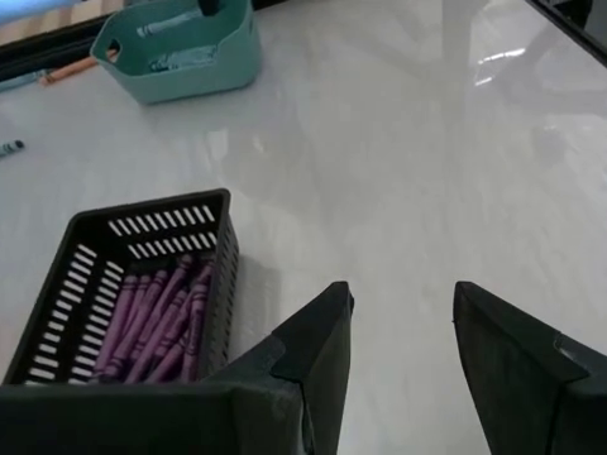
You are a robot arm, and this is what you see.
Of the black basket at pixel [123, 238] and the teal basket at pixel [206, 73], the object with the larger distance to the gripper's fingertips is the teal basket.
Looking at the image, the teal basket at pixel [206, 73] is positioned relative to the purple crayon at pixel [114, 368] in this vertical direction: up.
toward the purple crayon, the camera-relative depth direction for the teal basket at pixel [206, 73]: closer
